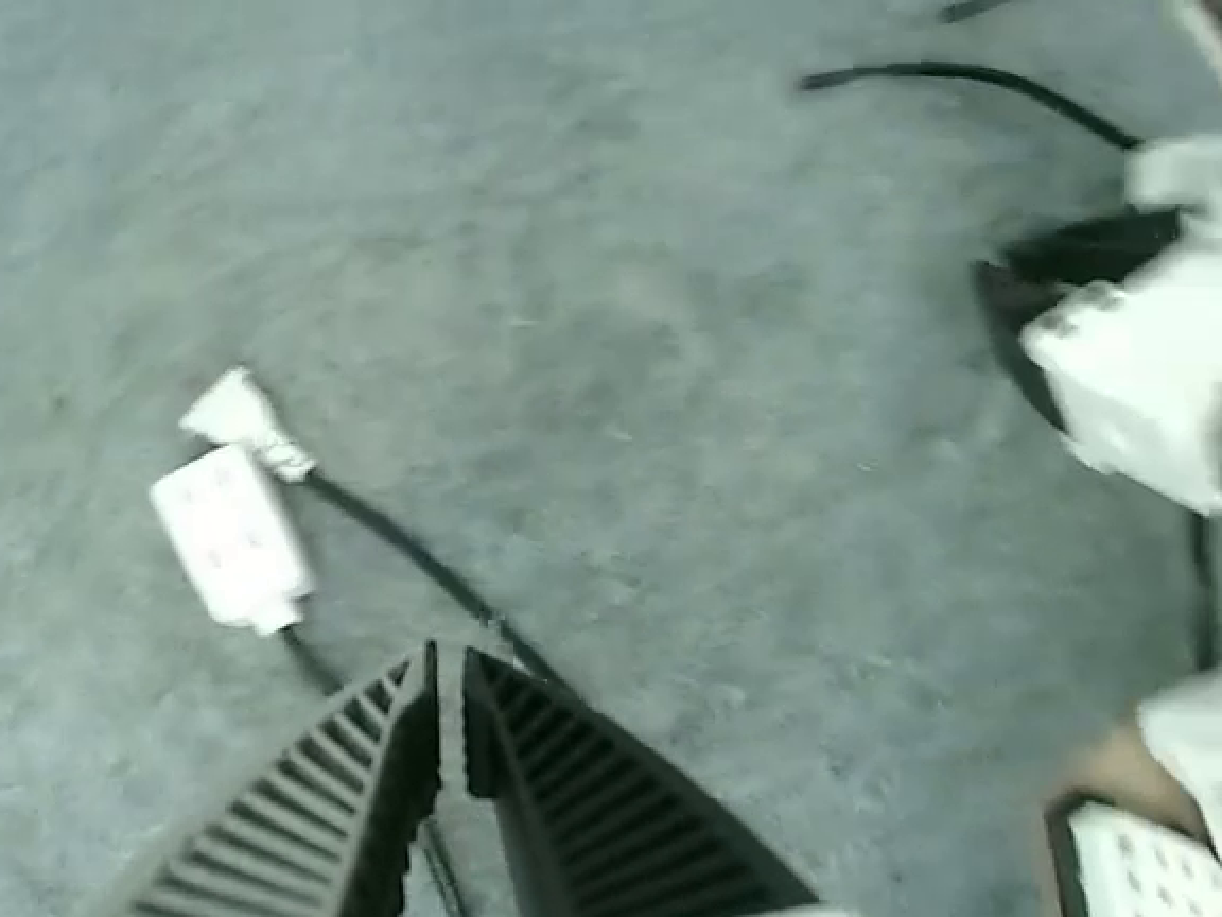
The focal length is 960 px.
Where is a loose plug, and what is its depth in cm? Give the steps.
Position in the image: (242, 410)
Edges: (206, 390), (297, 481)
Apparent span = √((297 − 206)² + (481 − 390)²) = 129 px
Physical span ≈ 4.3 cm
Distance = focal length × physical span ÷ apparent span = 960 × 4.3 ÷ 129 = 32.0 cm
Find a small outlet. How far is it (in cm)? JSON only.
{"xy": [234, 540], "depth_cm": 28.1}
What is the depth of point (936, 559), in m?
0.298
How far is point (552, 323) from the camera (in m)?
0.314
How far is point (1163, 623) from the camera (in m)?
0.293
